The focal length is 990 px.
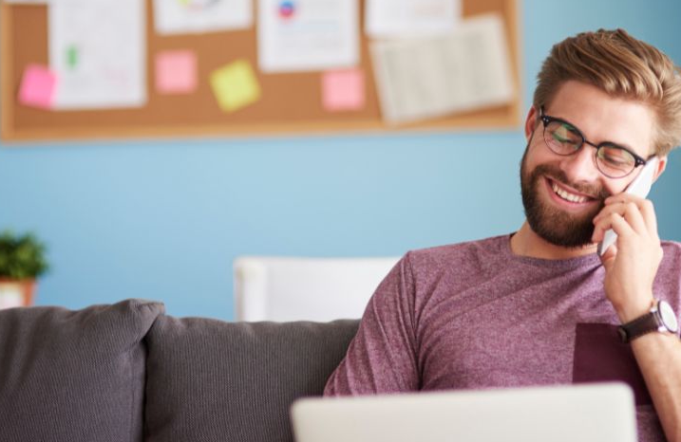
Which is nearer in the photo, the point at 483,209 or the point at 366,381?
the point at 366,381

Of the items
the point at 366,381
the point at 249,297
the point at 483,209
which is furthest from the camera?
the point at 483,209

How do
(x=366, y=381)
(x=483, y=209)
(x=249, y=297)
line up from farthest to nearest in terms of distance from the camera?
(x=483, y=209) > (x=249, y=297) > (x=366, y=381)

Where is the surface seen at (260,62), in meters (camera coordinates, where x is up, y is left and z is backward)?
(0.51, 0.26, -3.20)

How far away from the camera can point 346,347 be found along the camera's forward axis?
1.63 metres

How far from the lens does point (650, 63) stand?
1.53 m

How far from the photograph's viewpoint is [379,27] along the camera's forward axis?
3.13 meters

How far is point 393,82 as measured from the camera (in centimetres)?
313

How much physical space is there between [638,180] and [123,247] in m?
2.13

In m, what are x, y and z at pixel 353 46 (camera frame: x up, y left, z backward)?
(0.56, -0.04, -3.15)

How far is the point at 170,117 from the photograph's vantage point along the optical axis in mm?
3263

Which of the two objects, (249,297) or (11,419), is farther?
(249,297)

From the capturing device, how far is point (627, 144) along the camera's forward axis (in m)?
1.51

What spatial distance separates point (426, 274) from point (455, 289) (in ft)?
0.19

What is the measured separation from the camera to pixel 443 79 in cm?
310

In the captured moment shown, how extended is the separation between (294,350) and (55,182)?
1.96m

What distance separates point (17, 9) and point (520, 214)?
181cm

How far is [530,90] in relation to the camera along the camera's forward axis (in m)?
3.05

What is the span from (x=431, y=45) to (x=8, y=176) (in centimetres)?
148

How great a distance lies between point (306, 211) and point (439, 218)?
1.41 feet

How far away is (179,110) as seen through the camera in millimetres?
3256

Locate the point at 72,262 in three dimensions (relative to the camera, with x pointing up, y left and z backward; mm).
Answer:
(-138, 891, -3318)
